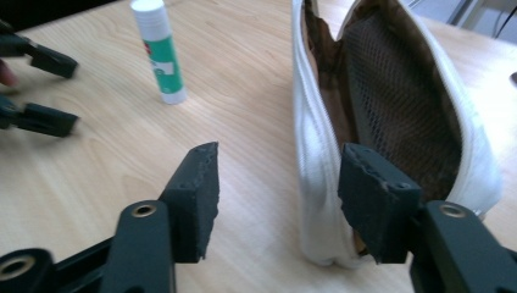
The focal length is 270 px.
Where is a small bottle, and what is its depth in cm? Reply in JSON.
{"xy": [173, 88], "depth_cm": 26.2}
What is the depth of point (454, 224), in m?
0.061
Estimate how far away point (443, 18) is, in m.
1.778
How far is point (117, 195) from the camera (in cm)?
20.8
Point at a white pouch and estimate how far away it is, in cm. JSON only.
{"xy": [381, 98], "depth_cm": 18.1}
